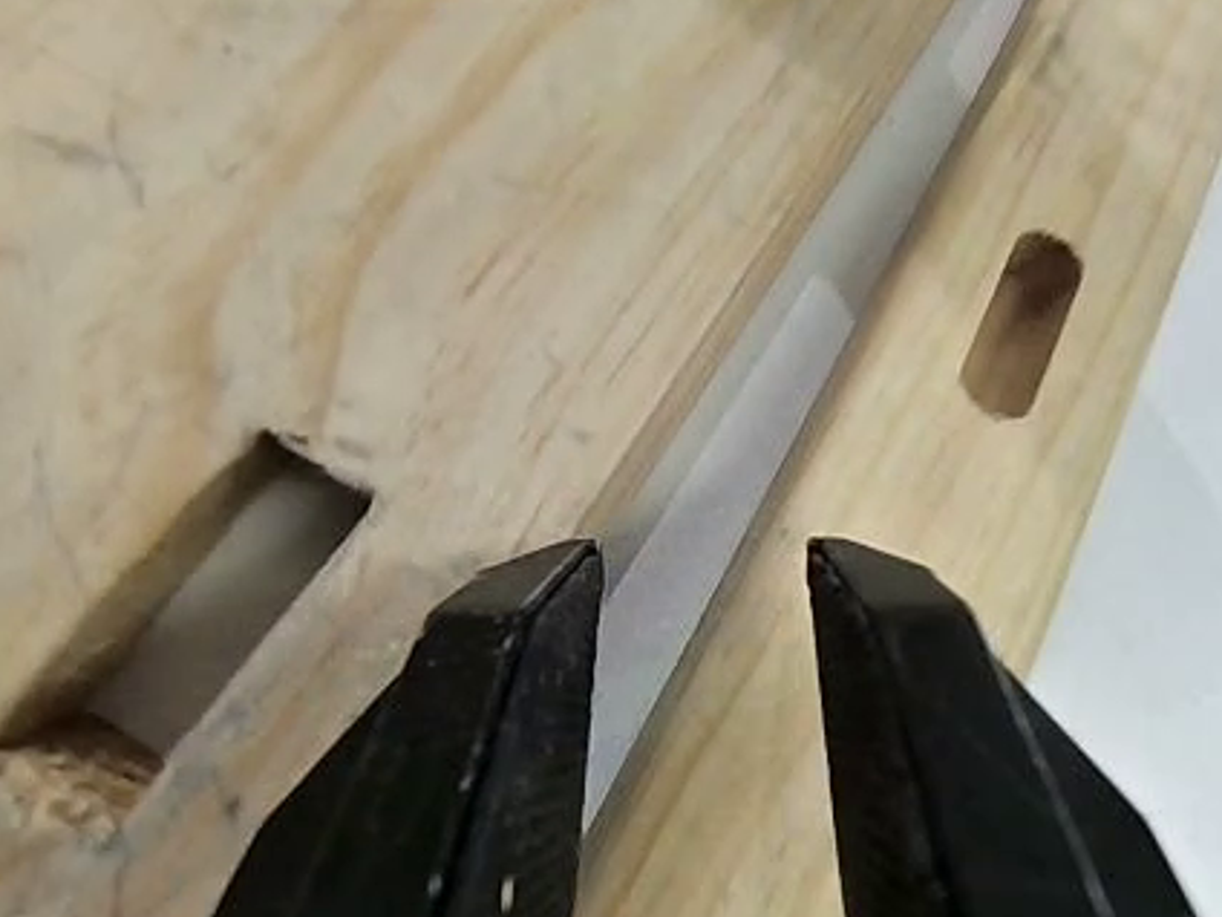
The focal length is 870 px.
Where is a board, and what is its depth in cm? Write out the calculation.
Pixel: (958, 445)
Endpoints: (803, 444), (1074, 542)
Span in the image = sqrt((1074 - 803)^2 + (542 - 444)^2) = 288 px
Physical span: about 3.9 cm
Depth = focal length * physical span / span in the image = 870 * 3.9 / 288 = 11.8 cm
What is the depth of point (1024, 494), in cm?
11.8
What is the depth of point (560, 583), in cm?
8.6
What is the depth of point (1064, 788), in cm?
6.1
